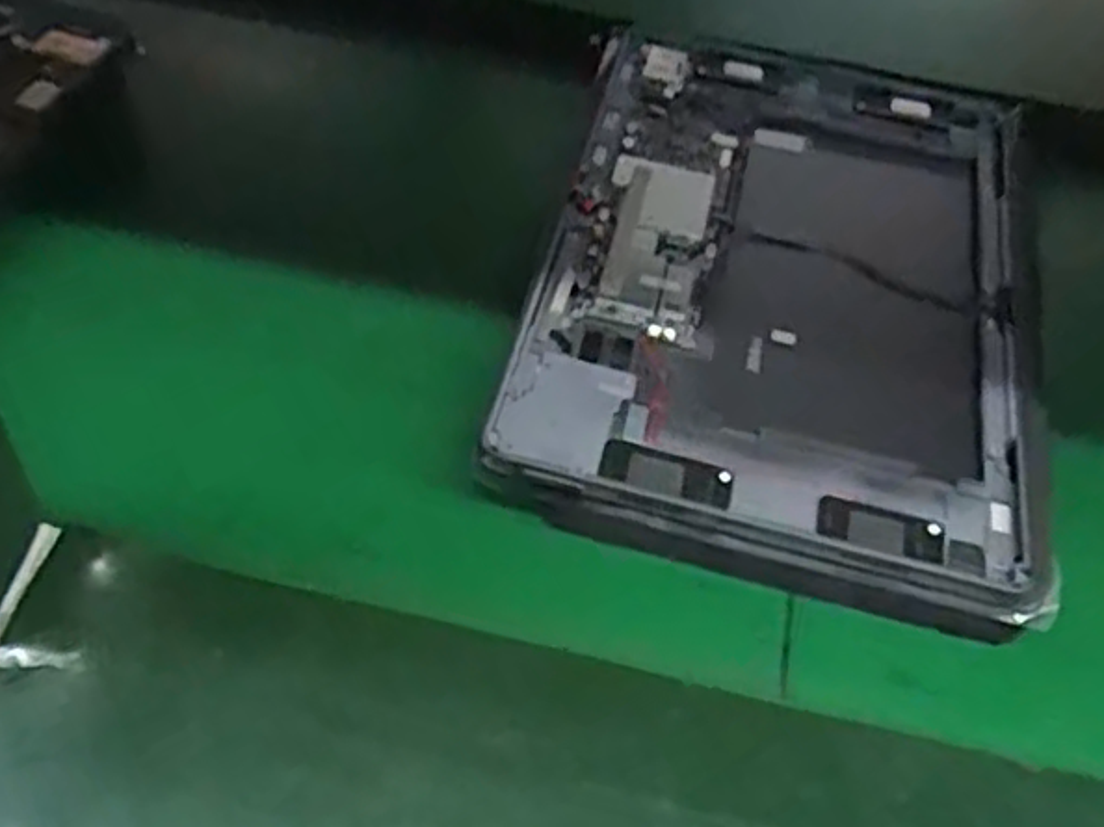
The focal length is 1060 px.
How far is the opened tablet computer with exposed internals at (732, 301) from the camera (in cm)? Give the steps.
Opposite edges: (479, 432), (1061, 583)
True size ≈ 21.4 cm
Size in the image = √((1061 - 479)² + (583 - 432)²) = 601 px
Distance from the camera = focal length × true size / size in the image = 1060 × 21.4 / 601 = 37.7 cm
